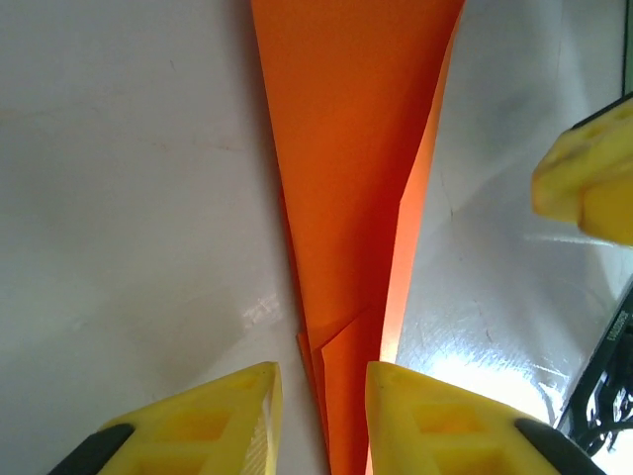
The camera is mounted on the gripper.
[request] Work out how much the end effector should move sideways and vertically to point at the plane at (346, 178).
[reply] 0.7 centimeters to the right and 3.6 centimeters up
[request] How much farther forward along the approach axis is the plane at (346, 178) than the fingertips?
[reply] 4.6 centimeters
